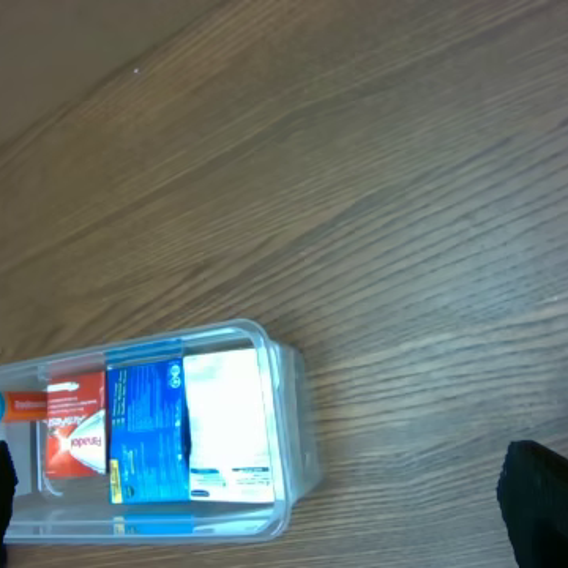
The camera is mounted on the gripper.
* **remaining TCP advance to the blue box at pixel <144, 385> (centimeters):** 28.1
* **fingertip-to-blue box at pixel <144, 385> lateral offset (centimeters):** left: 9.0
* **required lateral move for the container at pixel <70, 523>:** left
